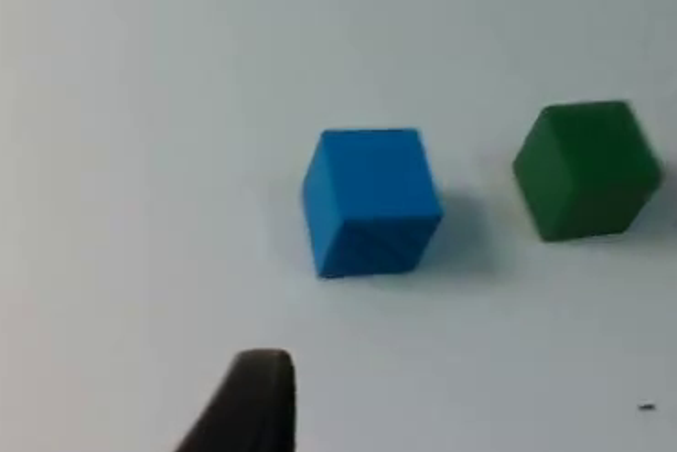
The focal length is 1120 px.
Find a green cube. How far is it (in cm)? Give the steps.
Pixel: (586, 165)
Endpoints: (561, 105), (612, 233)
Size in pixels = √((612 - 561)² + (233 - 105)²) = 138 px
True size ≈ 7.1 cm
Distance from the camera = focal length · true size / size in pixels = 1120 · 7.1 / 138 = 57.6 cm
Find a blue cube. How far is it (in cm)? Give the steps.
Pixel: (370, 198)
Endpoints: (367, 130), (376, 274)
Size in pixels = √((376 - 367)² + (274 - 130)²) = 144 px
True size ≈ 6.8 cm
Distance from the camera = focal length · true size / size in pixels = 1120 · 6.8 / 144 = 52.9 cm
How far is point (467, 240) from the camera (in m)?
0.556
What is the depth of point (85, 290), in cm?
49.7
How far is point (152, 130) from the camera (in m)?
0.562
